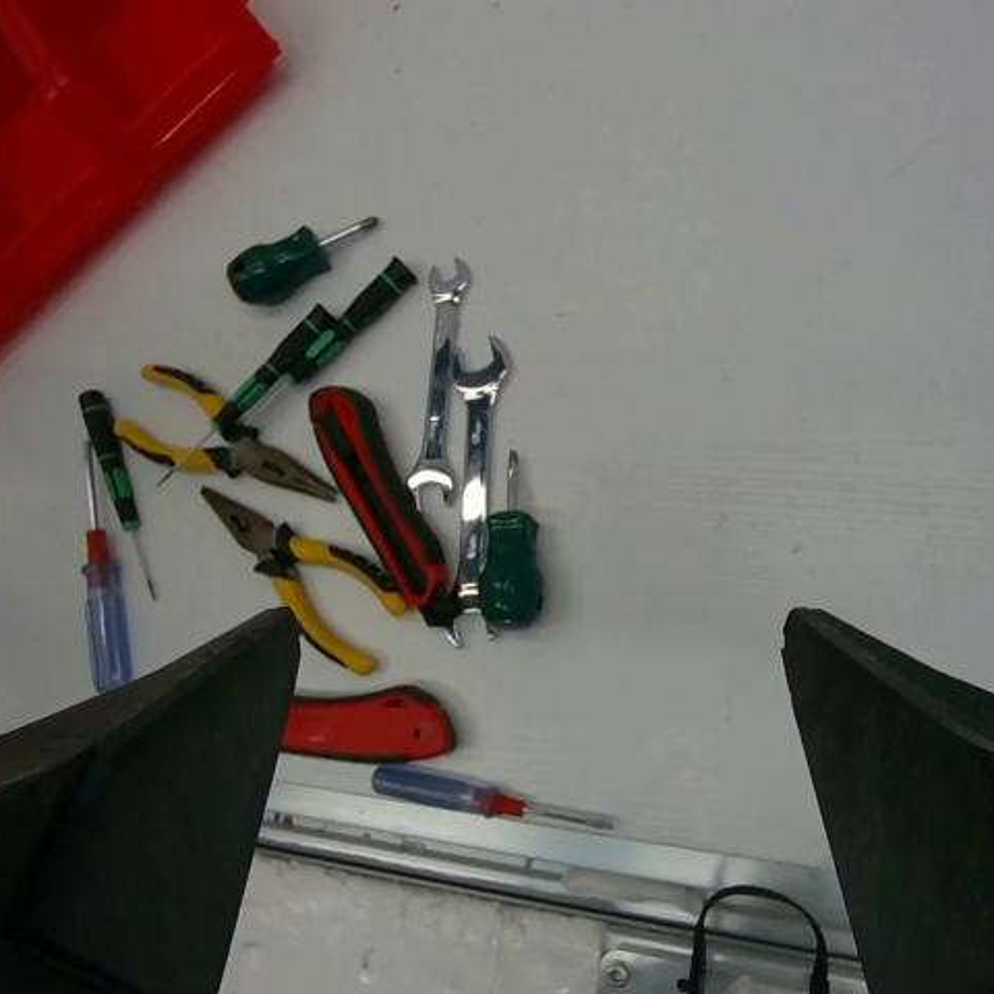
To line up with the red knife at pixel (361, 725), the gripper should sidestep left.
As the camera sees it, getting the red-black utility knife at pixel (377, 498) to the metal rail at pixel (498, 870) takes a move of 6.7 cm right, 19.1 cm down and 3.1 cm back.
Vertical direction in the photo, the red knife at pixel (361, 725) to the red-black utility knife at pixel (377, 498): up.
